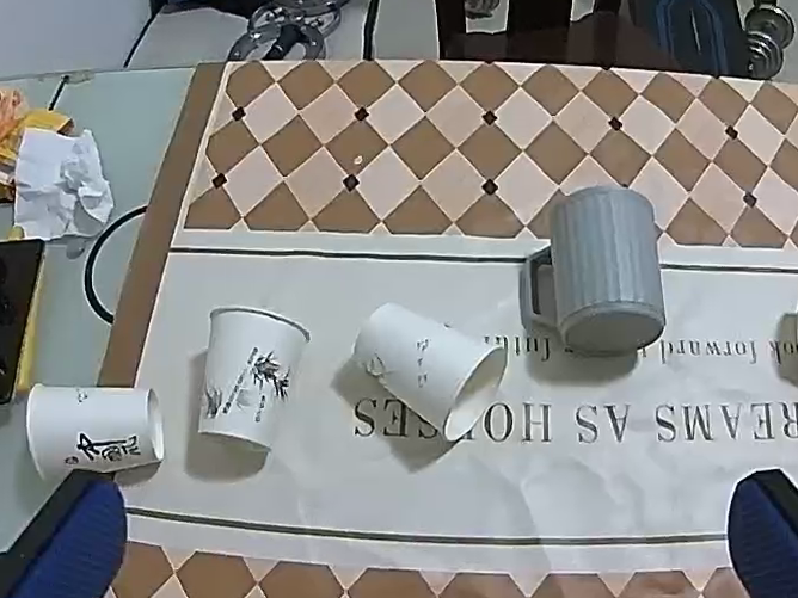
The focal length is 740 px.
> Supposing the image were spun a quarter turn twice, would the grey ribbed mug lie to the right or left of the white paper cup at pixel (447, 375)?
Left
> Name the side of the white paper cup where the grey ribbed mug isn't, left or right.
Left
